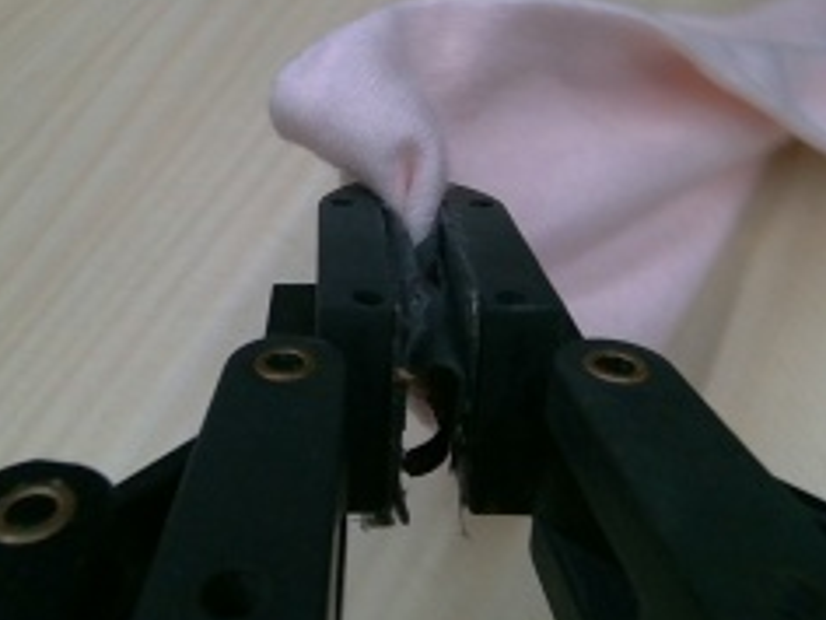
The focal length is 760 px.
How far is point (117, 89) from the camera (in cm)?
22.2
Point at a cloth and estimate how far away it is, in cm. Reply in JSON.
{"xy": [610, 113], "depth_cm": 14.2}
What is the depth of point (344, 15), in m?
0.223
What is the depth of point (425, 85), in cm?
13.2
